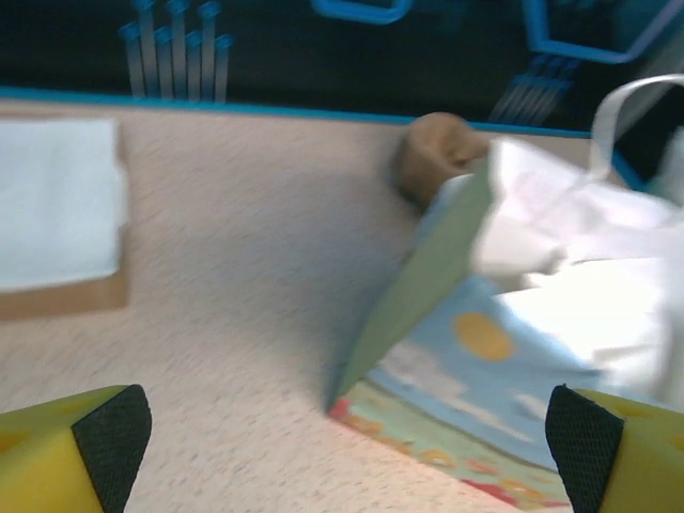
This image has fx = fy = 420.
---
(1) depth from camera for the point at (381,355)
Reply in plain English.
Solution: About 28 cm.
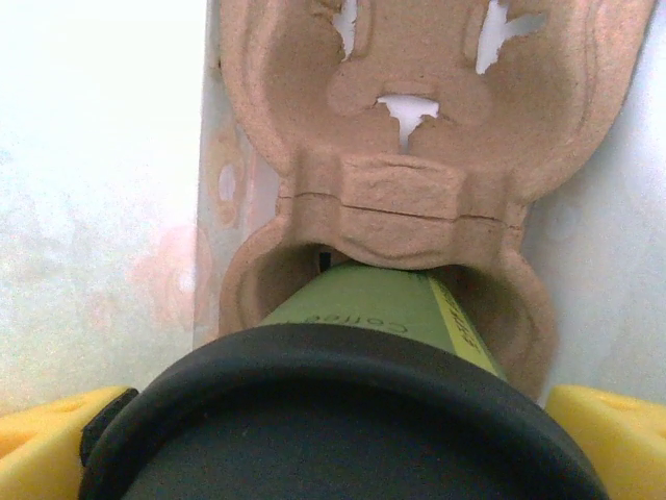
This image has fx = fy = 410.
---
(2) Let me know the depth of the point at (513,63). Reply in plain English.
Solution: The point at (513,63) sits about 14 cm away.
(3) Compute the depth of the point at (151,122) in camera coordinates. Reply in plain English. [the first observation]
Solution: About 55 cm from the camera.
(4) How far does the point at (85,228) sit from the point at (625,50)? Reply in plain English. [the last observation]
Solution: Somewhere around 21 cm.
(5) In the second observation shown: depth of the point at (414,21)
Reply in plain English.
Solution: The camera is 14 cm from the point at (414,21).
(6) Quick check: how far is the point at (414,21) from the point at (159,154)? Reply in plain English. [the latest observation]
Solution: Close to 11 cm.
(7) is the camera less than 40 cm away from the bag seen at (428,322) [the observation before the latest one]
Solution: Yes
